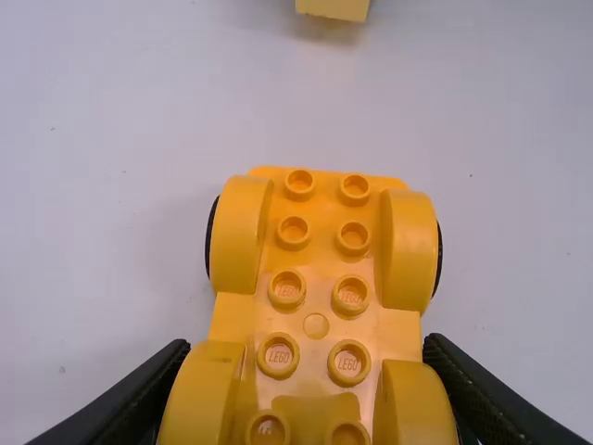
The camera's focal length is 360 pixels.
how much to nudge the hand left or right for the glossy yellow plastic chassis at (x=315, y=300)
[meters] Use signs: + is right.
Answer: 0.002
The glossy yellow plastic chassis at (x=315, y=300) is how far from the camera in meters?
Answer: 0.086
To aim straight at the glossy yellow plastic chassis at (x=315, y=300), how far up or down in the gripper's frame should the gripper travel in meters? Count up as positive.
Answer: 0.019
